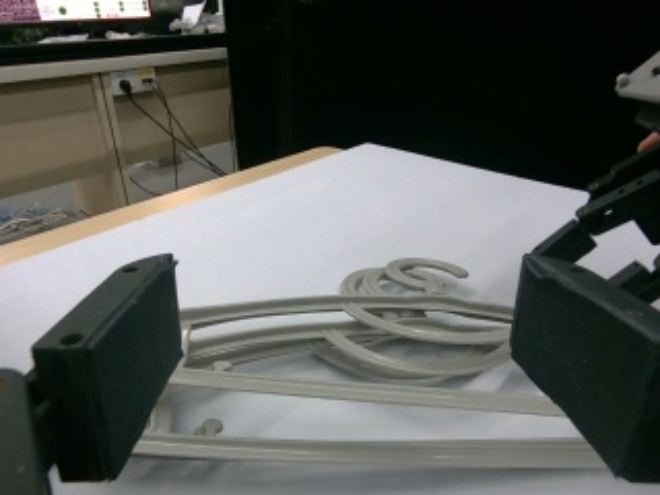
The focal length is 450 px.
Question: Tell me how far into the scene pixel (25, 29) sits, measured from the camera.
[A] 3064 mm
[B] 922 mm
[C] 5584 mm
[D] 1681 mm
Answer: D

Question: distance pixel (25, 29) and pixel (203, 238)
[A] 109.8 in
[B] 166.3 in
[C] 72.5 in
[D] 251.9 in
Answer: C

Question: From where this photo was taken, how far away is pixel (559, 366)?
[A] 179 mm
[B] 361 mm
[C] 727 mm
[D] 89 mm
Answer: D

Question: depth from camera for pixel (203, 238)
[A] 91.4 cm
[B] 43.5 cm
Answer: B

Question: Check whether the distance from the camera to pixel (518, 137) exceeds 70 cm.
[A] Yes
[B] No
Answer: A

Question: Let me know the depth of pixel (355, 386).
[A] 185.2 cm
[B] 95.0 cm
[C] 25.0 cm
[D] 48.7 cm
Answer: C

